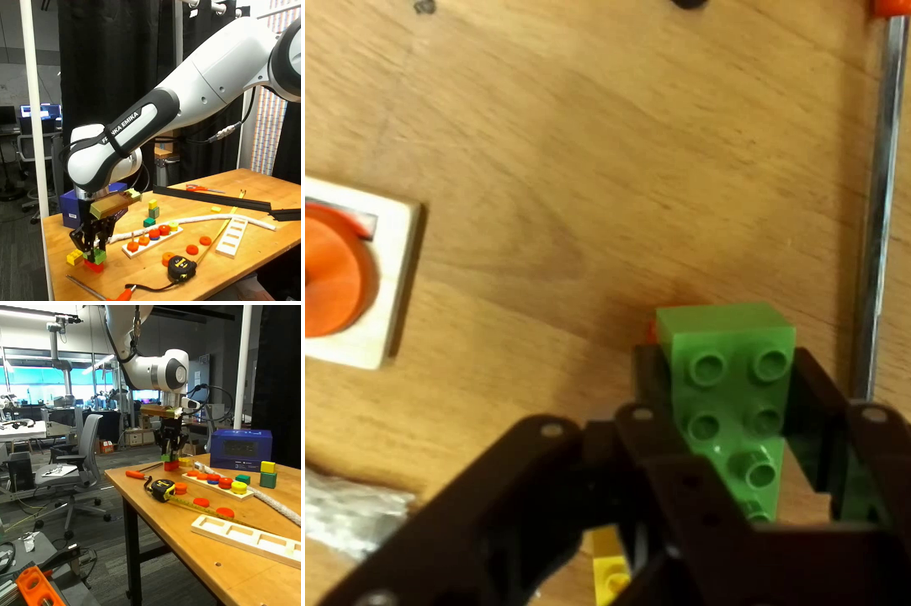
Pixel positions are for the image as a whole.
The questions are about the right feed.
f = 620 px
In this photo, of the green block at (731, 396) and the spot at (819, 267), the one closer to the camera is the green block at (731, 396).
The spot at (311, 266) sits 6.7 inches from the camera.
From where the picture was taken, the spot at (459, 86) is about 7.1 inches away.
A straight line from the green block at (731, 396) to the spot at (447, 397) would be 3.9 inches long.
The extra depth of the spot at (447, 397) over the spot at (724, 412) is 1.9 inches.
The camera's distance to the spot at (392, 362) comes out to 8.0 inches.
The estimated depth of the spot at (640, 381) from the camera is 5.7 inches.
